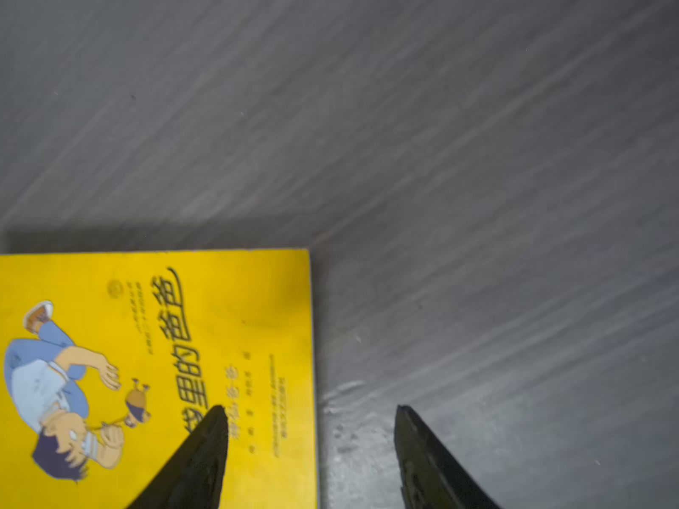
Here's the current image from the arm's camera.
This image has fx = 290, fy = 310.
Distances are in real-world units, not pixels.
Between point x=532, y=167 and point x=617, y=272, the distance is 4.8cm.
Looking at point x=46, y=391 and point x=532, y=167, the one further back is point x=46, y=391.
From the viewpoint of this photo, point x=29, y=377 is 14.4cm away.
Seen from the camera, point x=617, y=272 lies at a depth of 12.0cm.
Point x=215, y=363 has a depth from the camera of 13.2cm.
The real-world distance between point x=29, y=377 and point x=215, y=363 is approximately 11.7cm.
